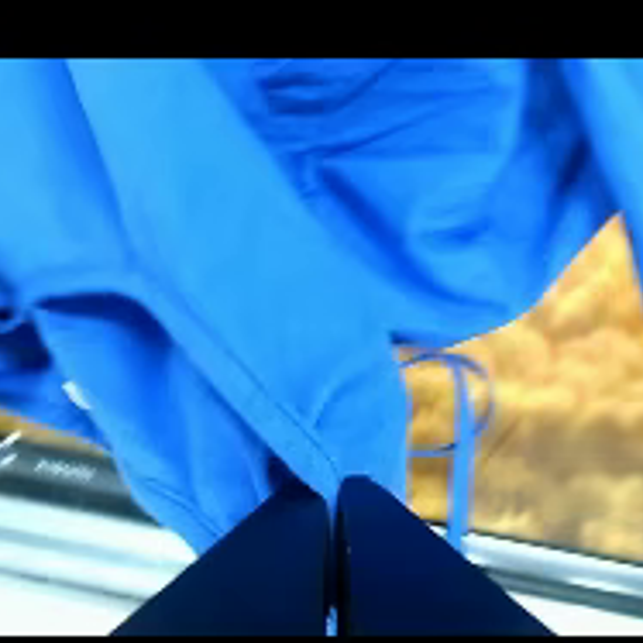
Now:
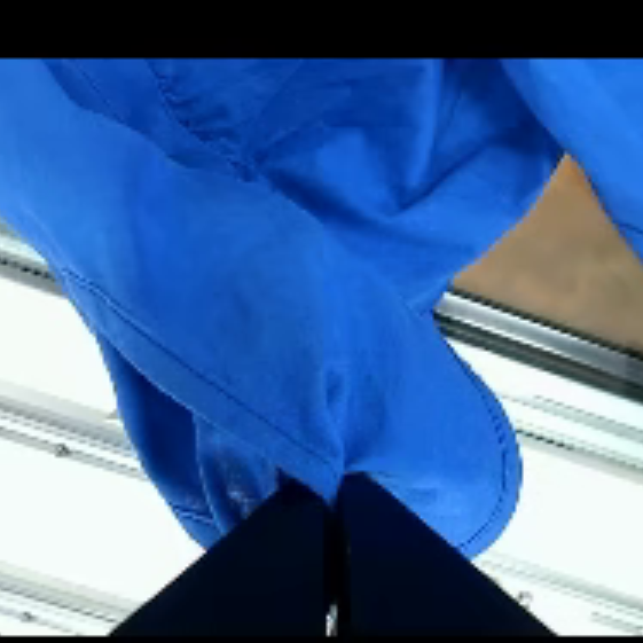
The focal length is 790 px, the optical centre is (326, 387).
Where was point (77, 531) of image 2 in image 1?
out of view
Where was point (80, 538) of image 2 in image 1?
out of view
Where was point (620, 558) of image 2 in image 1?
out of view
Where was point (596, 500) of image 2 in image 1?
out of view
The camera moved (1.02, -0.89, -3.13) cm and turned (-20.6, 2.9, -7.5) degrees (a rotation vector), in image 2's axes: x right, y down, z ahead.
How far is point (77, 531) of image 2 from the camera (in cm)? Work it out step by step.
Same point in image 1: out of view, so can't triangulate
Depth by eye ≈ 50.4 cm
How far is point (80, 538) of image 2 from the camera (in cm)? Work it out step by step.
Same point in image 1: out of view, so can't triangulate
Depth by eye ≈ 50.7 cm
